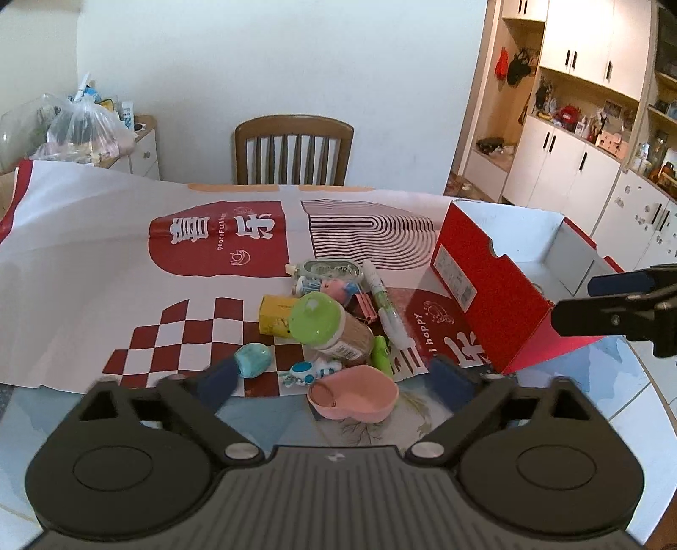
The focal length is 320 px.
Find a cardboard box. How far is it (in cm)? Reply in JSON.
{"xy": [506, 262], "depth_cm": 30.1}
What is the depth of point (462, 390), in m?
0.10
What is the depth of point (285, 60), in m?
0.93
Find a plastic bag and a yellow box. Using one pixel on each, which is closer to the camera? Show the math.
Plastic bag: pixel (85, 134), depth ≈ 55.2 cm
Yellow box: pixel (276, 308), depth ≈ 31.7 cm
Depths: 31.7 < 55.2
Answer: yellow box
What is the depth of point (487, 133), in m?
2.67
